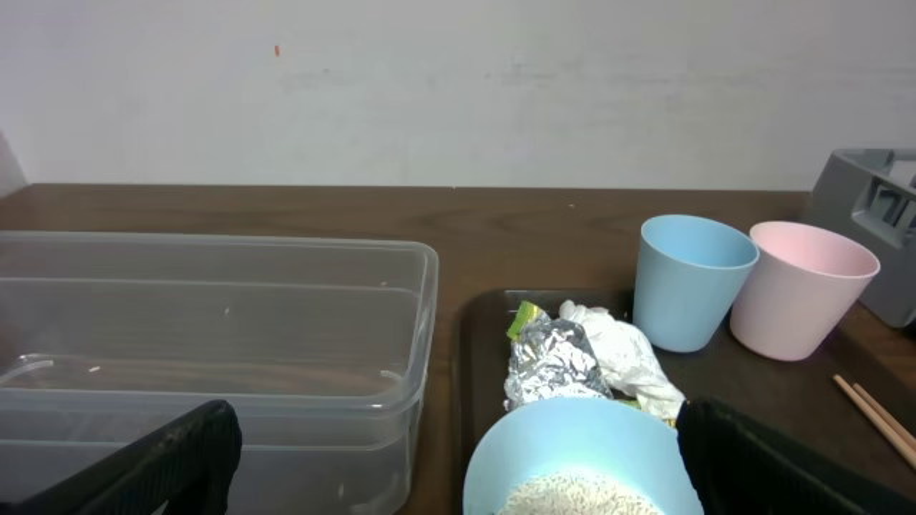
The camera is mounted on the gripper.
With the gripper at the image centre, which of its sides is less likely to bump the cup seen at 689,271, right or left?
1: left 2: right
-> 1
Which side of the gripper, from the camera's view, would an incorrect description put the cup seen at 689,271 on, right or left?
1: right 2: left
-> 2
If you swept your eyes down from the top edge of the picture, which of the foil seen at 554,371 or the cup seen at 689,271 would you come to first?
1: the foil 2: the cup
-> 2
